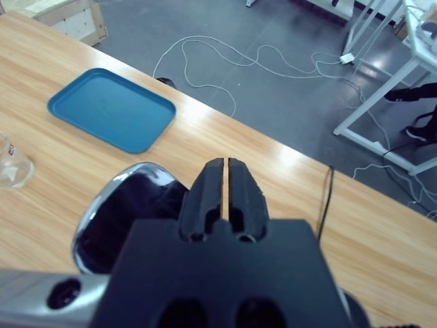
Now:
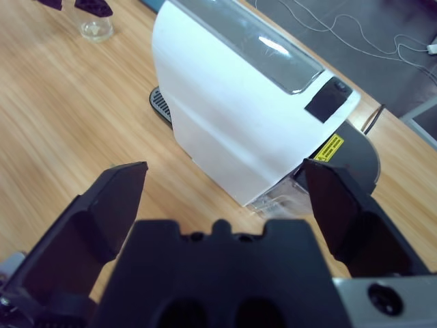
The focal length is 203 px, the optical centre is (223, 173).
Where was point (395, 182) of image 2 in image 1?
[365, 246]
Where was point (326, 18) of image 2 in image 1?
[250, 52]
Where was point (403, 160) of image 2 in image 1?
[364, 218]
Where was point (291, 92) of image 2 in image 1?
out of view
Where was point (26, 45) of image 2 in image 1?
out of view
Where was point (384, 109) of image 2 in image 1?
[334, 171]
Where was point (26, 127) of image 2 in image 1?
out of view
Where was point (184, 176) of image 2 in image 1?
out of view
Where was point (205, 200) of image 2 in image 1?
out of view
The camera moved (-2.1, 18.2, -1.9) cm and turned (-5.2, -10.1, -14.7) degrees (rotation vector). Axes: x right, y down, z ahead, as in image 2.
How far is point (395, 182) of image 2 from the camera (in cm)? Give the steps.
In image 1: (365, 246)
Lens distortion: small
With the camera's turn undone = (365, 246) rotated by (5.2, 10.1, 14.7) degrees = (394, 276)
Disparity in y = 276 - 182 = 94 px
Pixels from centre = 276 - 173 = 103 px
Depth = (focal length × move down - pixels from centre × move ahead) / disparity = (203 × 18.2 - 103 × (-1.9)) / 94 = (3694.6 - (-195.7)) / 94 = 3890.3 / 94 = 41.4 cm
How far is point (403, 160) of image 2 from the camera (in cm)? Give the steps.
In image 1: (364, 218)
Lens distortion: small
With the camera's turn undone = (364, 218) rotated by (5.2, 10.1, 14.7) degrees = (403, 247)
Disparity in y = 247 - 160 = 87 px
Pixels from centre = 247 - 173 = 74 px
Depth = (focal length × move down - pixels from centre × move ahead) / disparity = (203 × 18.2 - 74 × (-1.9)) / 87 = (3694.6 - (-140.6)) / 87 = 3835.2 / 87 = 44.1 cm
